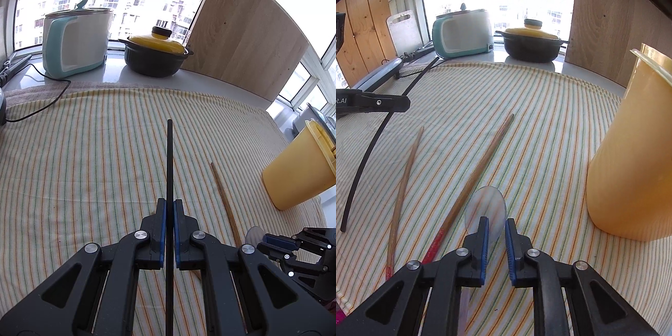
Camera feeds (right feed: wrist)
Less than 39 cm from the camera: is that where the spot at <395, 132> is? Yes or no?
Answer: yes
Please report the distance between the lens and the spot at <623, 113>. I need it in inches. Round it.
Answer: 3 in
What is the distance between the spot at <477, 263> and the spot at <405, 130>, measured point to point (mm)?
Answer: 204 mm
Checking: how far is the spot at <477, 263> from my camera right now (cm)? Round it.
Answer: 7 cm
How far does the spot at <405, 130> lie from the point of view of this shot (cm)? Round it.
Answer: 19 cm
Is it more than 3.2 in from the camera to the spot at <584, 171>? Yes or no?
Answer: yes
